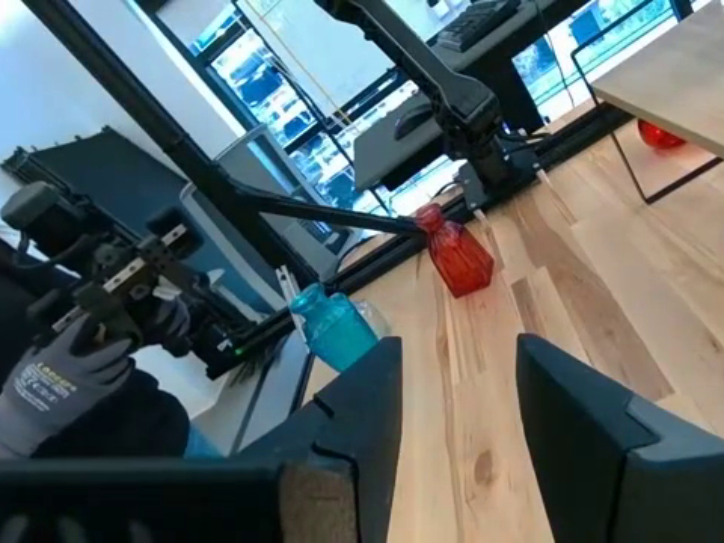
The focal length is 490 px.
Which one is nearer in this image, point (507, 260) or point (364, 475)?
point (364, 475)

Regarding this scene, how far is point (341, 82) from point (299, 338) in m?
2.72

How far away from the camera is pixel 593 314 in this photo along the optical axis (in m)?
0.42

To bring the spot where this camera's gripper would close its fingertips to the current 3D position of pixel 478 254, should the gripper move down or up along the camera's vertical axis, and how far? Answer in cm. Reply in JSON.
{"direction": "up", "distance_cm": 4.0}

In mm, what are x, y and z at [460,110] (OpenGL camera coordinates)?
(137, 220, -659)

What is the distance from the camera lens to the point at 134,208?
10.558 feet

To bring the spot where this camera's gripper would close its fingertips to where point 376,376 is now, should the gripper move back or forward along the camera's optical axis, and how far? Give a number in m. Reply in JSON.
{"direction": "back", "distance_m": 0.025}

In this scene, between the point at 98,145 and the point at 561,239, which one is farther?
the point at 98,145

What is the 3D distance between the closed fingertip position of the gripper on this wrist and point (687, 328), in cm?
32.8

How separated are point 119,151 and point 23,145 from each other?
57.9 centimetres

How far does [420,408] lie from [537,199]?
0.34 meters

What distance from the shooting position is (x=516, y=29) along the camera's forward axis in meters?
0.98

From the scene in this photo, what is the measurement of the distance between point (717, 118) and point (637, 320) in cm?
17.8

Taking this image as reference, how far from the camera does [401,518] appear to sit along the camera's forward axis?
399 mm

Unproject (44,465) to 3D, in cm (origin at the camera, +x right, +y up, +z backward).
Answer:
(-2.3, -1.4, -3.8)

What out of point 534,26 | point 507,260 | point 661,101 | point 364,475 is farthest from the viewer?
point 534,26

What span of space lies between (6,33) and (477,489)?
13.088ft

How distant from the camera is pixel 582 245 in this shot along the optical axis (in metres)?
0.51

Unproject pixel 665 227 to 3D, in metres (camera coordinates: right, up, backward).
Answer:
(0.295, 0.043, -0.443)

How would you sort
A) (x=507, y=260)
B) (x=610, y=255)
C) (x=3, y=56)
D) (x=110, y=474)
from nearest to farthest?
(x=110, y=474)
(x=610, y=255)
(x=507, y=260)
(x=3, y=56)

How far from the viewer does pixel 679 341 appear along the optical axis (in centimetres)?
34.1

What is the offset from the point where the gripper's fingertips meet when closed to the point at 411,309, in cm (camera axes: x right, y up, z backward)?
(4.6, -3.4, -55.6)

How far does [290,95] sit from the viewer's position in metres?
3.42

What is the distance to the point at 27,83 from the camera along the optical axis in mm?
3222

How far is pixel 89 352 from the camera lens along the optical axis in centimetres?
48.1

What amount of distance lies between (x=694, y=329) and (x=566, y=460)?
0.34m

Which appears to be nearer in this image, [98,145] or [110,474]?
[110,474]
